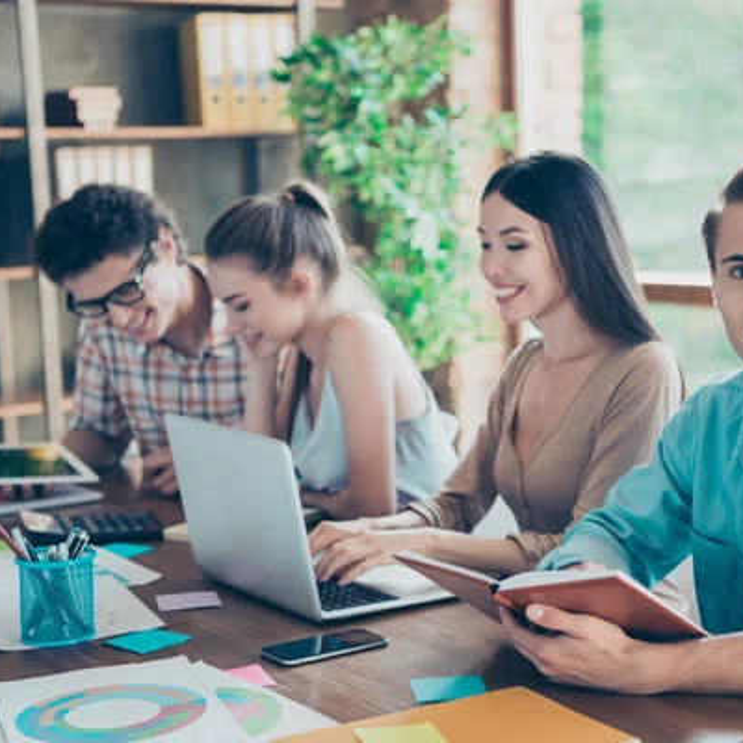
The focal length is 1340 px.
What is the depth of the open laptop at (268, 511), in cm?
181.9
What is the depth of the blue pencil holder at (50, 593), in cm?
168.0
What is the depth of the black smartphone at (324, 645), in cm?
161.5
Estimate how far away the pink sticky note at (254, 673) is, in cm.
153.9
